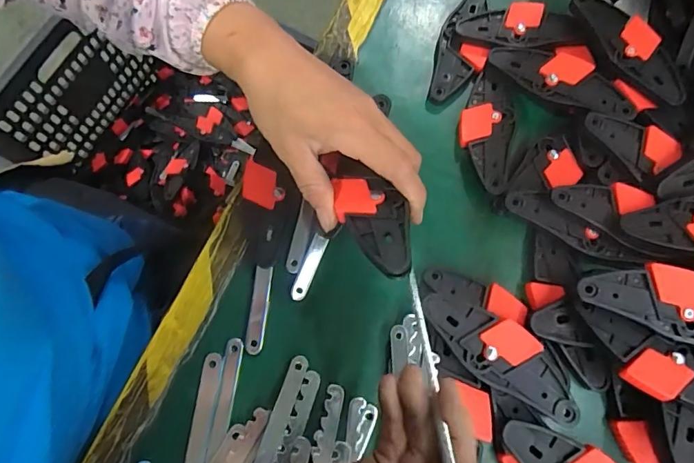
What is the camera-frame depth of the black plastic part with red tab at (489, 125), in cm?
40.2
